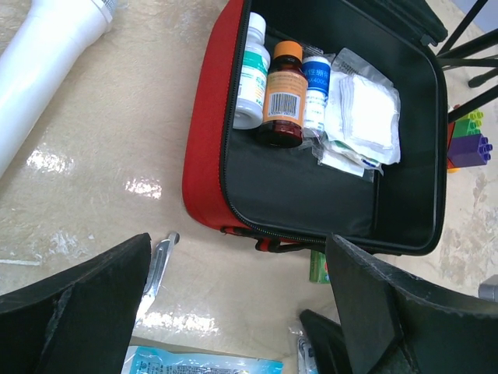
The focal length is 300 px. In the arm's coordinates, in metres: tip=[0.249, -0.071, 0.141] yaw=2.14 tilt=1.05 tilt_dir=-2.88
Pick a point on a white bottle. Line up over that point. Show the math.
White bottle: at (247, 118)
Spot straight below the gripper: (172, 235)
Gap right in the image: about 0.052 m
Gap up in the image: about 0.101 m
Image right, in the arm's axes = (cos(yaw), sin(yaw)) = (cos(2.14), sin(2.14)) = (-0.539, 0.842)
Image up, in the arm's axes = (-sin(yaw), cos(yaw)) = (-0.842, -0.539)
Move = gap right * image right + gap up * image up = 0.052 * (-0.539, 0.842) + 0.101 * (-0.842, -0.539) = (-0.113, -0.011) m
New position = tip + move = (0.249, -0.071) + (-0.113, -0.011) = (0.136, -0.082) m
Length of the move = sqrt((-0.113)^2 + (-0.011)^2) = 0.114 m
Lined up to begin with (within 0.02 m)? 0.114 >= 0.02, so no
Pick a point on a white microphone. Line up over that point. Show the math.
White microphone: at (57, 30)
Spot straight below the gripper: (172, 235)
Gap right in the image: about -0.092 m
Gap up in the image: about 0.135 m
Image right, in the arm's axes = (cos(yaw), sin(yaw)) = (cos(2.14), sin(2.14)) = (-0.539, 0.842)
Image up, in the arm's axes = (-sin(yaw), cos(yaw)) = (-0.842, -0.539)
Move = gap right * image right + gap up * image up = -0.092 * (-0.539, 0.842) + 0.135 * (-0.842, -0.539) = (-0.064, -0.150) m
New position = tip + move = (0.249, -0.071) + (-0.064, -0.150) = (0.185, -0.221) m
Length of the move = sqrt((-0.064)^2 + (-0.150)^2) = 0.163 m
Lined up to begin with (within 0.02 m)? 0.163 >= 0.02, so no
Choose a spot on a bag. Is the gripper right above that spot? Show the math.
Bag: at (270, 195)
Spot straight below the gripper: (172, 235)
Gap right in the image: about 0.096 m
Gap up in the image: about 0.040 m
Image right, in the arm's axes = (cos(yaw), sin(yaw)) = (cos(2.14), sin(2.14)) = (-0.539, 0.842)
Image up, in the arm's axes = (-sin(yaw), cos(yaw)) = (-0.842, -0.539)
Move = gap right * image right + gap up * image up = 0.096 * (-0.539, 0.842) + 0.040 * (-0.842, -0.539) = (-0.085, 0.059) m
New position = tip + move = (0.249, -0.071) + (-0.085, 0.059) = (0.164, -0.012) m
Length of the move = sqrt((-0.085)^2 + 0.059^2) = 0.103 m
Lined up (within 0.02 m)? 0.103 >= 0.02, so no
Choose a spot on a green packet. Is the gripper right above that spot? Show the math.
Green packet: at (319, 272)
Spot straight below the gripper: (172, 235)
Gap right in the image: about 0.152 m
Gap up in the image: about -0.039 m
Image right, in the arm's axes = (cos(yaw), sin(yaw)) = (cos(2.14), sin(2.14)) = (-0.539, 0.842)
Image up, in the arm's axes = (-sin(yaw), cos(yaw)) = (-0.842, -0.539)
Move = gap right * image right + gap up * image up = 0.152 * (-0.539, 0.842) + (-0.039) * (-0.842, -0.539) = (-0.049, 0.149) m
New position = tip + move = (0.249, -0.071) + (-0.049, 0.149) = (0.200, 0.078) m
Length of the move = sqrt((-0.049)^2 + 0.149^2) = 0.157 m
Lined up (within 0.02 m)? 0.157 >= 0.02, so no
